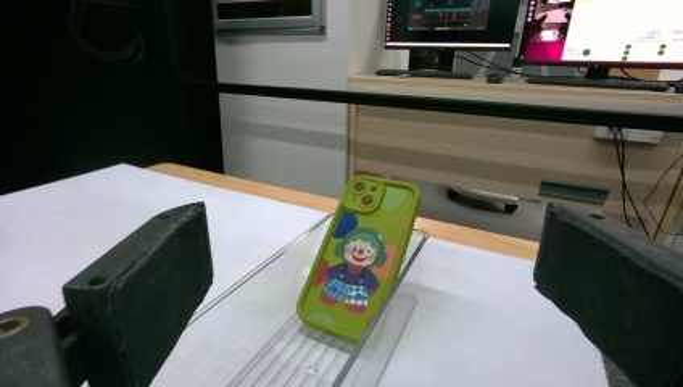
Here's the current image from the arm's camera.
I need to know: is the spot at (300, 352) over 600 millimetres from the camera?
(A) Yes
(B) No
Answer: B
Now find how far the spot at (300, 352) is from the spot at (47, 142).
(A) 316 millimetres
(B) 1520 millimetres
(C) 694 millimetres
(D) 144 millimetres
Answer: B
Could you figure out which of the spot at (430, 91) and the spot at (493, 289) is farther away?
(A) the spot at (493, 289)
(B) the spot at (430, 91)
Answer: B
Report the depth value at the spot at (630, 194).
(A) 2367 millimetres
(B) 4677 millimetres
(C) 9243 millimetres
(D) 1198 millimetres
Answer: D
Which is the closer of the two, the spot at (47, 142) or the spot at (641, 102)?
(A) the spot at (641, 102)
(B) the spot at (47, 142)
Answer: A
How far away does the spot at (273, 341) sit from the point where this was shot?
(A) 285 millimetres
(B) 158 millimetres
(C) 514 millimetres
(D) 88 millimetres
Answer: A
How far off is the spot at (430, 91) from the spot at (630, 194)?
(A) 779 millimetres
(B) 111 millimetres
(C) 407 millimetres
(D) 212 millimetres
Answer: A
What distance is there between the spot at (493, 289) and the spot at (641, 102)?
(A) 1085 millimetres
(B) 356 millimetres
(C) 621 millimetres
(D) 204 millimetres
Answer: A
